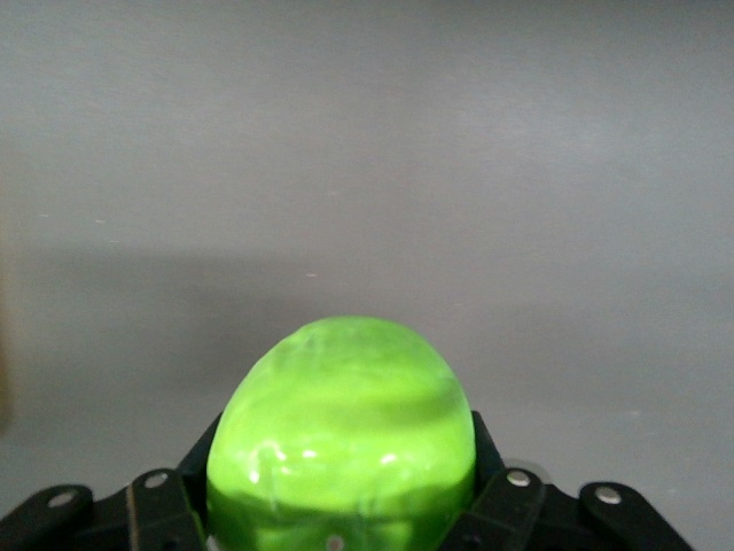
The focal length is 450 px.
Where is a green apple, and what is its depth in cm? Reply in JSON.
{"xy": [342, 447], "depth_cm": 11.5}
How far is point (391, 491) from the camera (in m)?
0.115
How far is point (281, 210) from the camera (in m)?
0.332
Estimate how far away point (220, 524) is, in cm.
11.1
